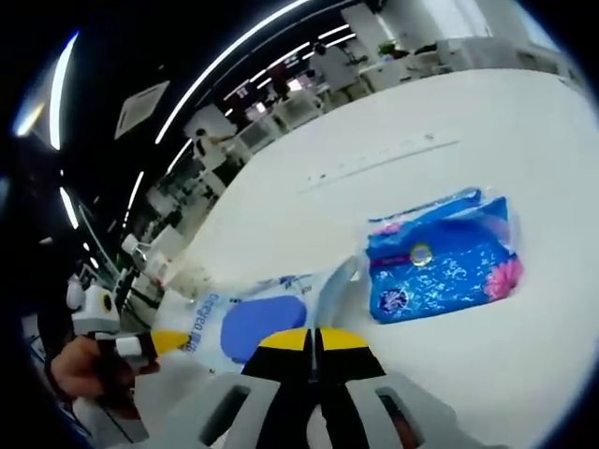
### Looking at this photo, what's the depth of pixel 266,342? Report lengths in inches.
3 inches

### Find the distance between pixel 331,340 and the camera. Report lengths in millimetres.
90 millimetres

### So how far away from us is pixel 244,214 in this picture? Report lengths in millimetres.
446 millimetres

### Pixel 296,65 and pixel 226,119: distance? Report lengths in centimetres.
234 centimetres

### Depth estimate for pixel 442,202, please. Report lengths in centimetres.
17 centimetres

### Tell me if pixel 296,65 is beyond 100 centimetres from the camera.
yes

